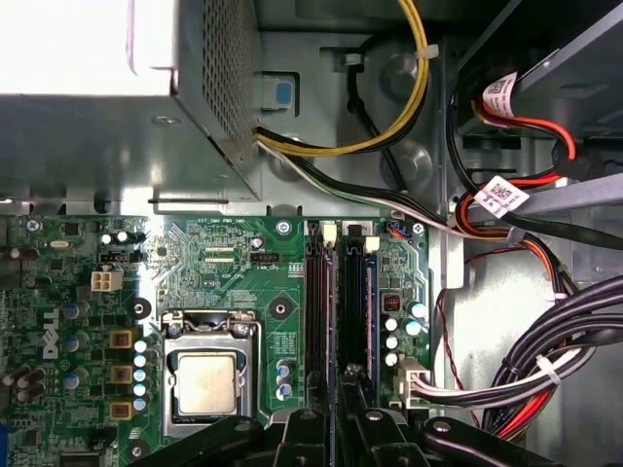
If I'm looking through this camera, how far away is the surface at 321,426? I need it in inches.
Approximately 3.7 inches
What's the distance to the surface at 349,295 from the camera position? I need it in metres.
Approximately 0.196 metres
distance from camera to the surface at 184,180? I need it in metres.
Approximately 0.153 metres
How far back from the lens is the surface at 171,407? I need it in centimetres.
Approximately 19.7 centimetres
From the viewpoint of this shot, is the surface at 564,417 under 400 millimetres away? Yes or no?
Yes
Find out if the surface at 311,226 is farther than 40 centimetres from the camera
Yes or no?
No
